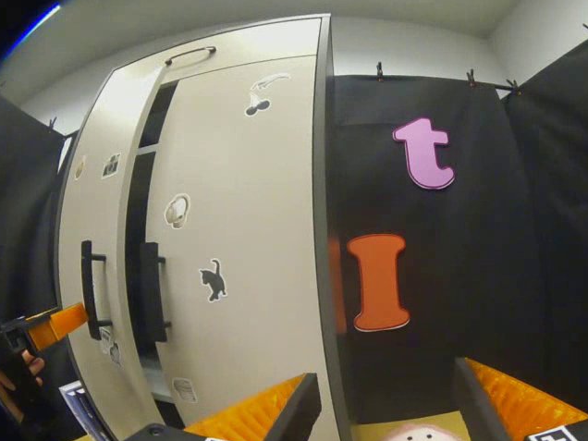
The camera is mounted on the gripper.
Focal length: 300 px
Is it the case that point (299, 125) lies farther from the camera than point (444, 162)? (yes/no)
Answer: No.
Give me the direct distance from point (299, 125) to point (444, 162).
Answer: 608 millimetres.
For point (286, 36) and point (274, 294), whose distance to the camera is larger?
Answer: Point (286, 36).
